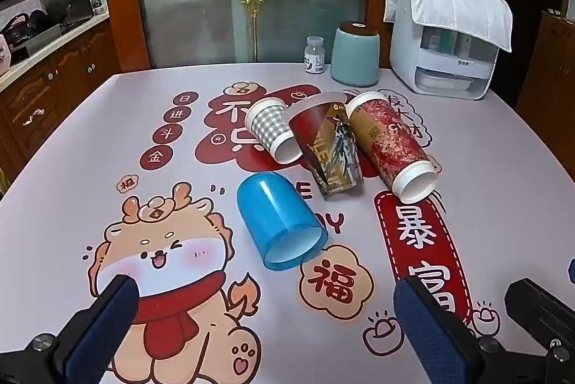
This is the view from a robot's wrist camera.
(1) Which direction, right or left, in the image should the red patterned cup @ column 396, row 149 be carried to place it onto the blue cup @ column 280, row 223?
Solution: left
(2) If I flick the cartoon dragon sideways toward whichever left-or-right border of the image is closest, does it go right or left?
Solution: left
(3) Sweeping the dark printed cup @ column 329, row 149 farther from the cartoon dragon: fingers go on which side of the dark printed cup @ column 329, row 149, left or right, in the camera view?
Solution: left
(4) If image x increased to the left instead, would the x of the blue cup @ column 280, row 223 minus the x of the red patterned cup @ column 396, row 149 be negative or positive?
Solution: positive
